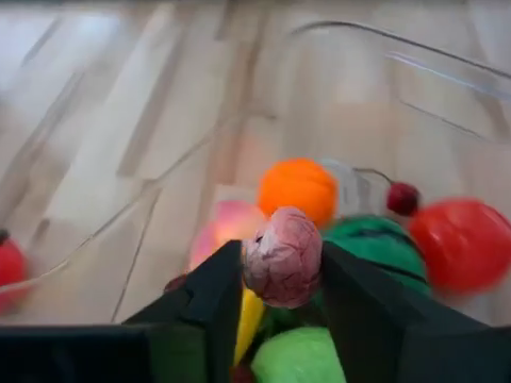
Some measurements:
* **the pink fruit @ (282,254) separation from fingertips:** 1.8 cm.
